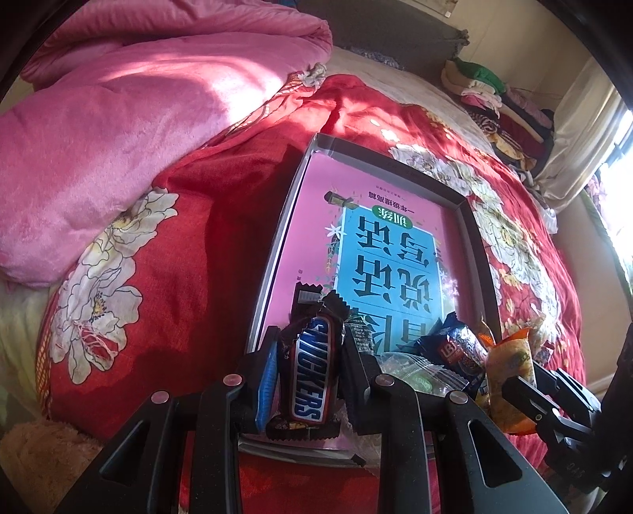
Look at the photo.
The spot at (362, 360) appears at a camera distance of ninety-one millimetres.
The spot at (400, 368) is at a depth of one hundred nineteen millimetres.
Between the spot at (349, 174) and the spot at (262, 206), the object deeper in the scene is the spot at (349, 174).
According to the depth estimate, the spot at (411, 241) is two hundred forty-four millimetres from the camera.
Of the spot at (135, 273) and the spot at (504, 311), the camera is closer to the spot at (135, 273).
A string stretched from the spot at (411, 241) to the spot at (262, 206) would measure one hundred fifty-seven millimetres.
